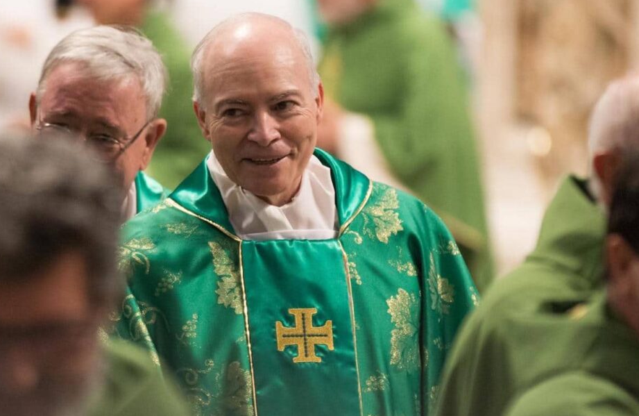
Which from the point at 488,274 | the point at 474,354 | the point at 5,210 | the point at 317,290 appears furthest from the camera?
the point at 488,274

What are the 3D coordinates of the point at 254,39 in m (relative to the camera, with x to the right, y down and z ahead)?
(-0.15, -0.38, 6.60)

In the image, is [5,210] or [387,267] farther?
[387,267]

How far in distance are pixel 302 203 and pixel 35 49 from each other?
714 centimetres

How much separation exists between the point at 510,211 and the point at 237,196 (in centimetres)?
1017

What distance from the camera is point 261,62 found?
6557 mm

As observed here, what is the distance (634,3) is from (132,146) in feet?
30.0

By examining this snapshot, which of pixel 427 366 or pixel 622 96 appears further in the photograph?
pixel 427 366

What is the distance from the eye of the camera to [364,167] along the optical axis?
13024 mm

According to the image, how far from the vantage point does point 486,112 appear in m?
17.0

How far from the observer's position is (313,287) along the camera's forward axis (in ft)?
22.0

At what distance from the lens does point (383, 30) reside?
43.6 feet

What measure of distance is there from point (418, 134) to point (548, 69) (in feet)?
11.1

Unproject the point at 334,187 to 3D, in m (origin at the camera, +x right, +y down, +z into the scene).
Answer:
(0.04, -0.05, 6.99)

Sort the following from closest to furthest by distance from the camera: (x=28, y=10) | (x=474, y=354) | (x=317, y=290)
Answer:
1. (x=474, y=354)
2. (x=317, y=290)
3. (x=28, y=10)

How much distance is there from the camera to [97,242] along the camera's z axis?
12.3ft

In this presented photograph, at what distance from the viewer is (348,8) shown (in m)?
13.5

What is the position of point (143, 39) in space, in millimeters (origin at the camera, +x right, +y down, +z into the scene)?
(-442, -423, 7411)

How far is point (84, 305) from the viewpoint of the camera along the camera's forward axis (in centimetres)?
380

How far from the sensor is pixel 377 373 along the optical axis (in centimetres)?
672

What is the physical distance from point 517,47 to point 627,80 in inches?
432

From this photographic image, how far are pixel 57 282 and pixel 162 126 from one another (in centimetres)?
354

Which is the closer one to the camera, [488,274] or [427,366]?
[427,366]
